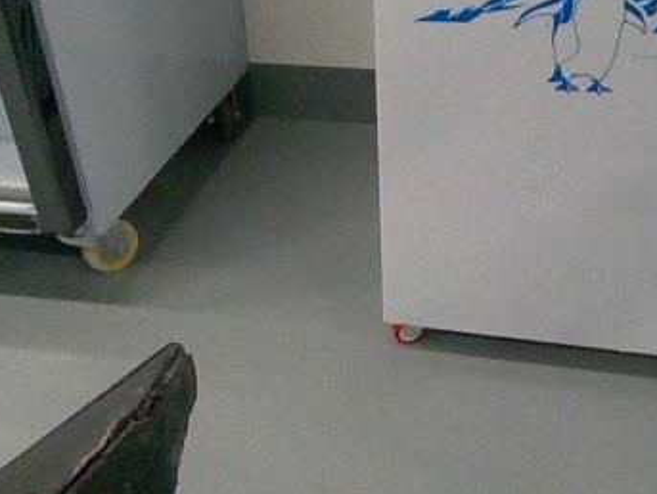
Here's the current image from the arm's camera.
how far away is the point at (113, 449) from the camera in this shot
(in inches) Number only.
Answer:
3.2
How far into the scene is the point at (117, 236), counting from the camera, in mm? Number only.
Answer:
984
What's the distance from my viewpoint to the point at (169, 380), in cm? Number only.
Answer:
9.5
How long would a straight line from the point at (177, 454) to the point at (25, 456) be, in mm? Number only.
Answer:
21
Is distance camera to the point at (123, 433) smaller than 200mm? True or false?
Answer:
true
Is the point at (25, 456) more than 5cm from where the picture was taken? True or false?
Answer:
true
